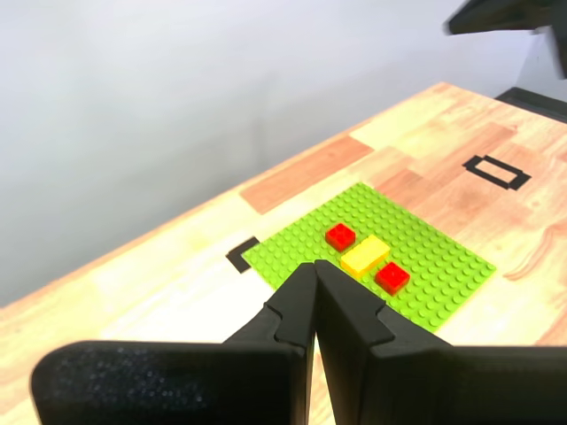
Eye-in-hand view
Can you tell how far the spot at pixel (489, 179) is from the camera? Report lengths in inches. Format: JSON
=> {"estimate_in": 24.1}
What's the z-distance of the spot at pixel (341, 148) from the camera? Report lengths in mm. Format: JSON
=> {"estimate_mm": 710}
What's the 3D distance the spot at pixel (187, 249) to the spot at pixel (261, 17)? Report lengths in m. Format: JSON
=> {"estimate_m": 0.846}
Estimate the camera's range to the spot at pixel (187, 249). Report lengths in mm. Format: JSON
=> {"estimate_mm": 538}
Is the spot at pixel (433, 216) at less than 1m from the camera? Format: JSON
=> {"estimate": true}
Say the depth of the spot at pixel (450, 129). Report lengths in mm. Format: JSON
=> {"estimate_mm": 738}
